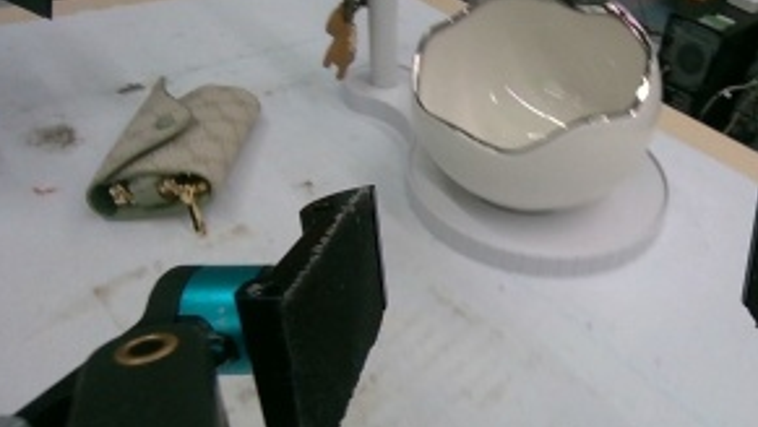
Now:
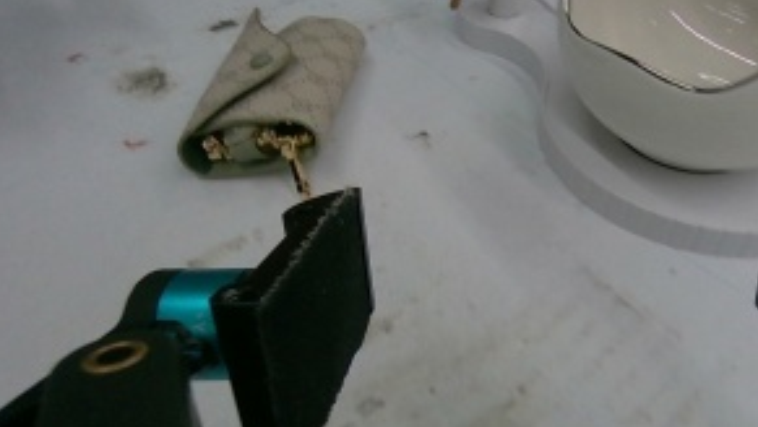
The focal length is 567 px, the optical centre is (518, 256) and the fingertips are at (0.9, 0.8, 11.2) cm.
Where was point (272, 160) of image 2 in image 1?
[172, 204]
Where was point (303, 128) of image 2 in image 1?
[200, 179]
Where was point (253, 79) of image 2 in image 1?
[158, 138]
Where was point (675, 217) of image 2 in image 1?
[504, 247]
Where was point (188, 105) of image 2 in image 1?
[96, 158]
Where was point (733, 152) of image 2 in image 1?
[540, 196]
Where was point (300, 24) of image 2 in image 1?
[201, 91]
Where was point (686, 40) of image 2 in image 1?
[519, 109]
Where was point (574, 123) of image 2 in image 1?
[430, 175]
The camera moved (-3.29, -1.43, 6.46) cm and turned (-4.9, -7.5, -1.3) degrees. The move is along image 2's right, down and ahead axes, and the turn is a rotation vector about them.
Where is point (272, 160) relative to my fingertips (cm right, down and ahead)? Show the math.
In image 1: (172, 204)
Lens distortion: small
Without the rotation = (172, 204) rotated by (4.9, 7.5, 1.3) degrees = (265, 153)
Parallax in x = 265 − 272 = -7 px, too small to triangulate
Estimated depth ≈ 25.4 cm
Right of the camera = (x − centre x) × depth ÷ focal length = (272 − 518) × 25.4 ÷ 567 = -11.0 cm
Down from the camera = (y − centre y) × depth ÷ focal length = (160 − 256) × 25.4 ÷ 567 = -4.3 cm
From the fingertips = (right, down, depth) − fingertips = (-11.0, -4.3, 25.4) − (0.9, 0.8, 11.2) = (-11.9, -5.1, 14.2) cm
Would the fingertips close on that exact spot? no
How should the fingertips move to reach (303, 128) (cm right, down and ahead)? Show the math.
In image 1: (200, 179)
Lens distortion: small, but the shift is too small to rely on once the turn is undone
Estimated depth ≈ 24.7 cm
Right of the camera = (x − centre x) × depth ÷ focal length = (303 − 518) × 24.7 ÷ 567 = -9.4 cm
Down from the camera = (y − centre y) × depth ÷ focal length = (128 − 256) × 24.7 ÷ 567 = -5.6 cm
From the fingertips = (right, down, depth) − fingertips = (-9.4, -5.6, 24.7) − (0.9, 0.8, 11.2) = (-10.3, -6.4, 13.5) cm
Would the fingertips close on that exact spot? no
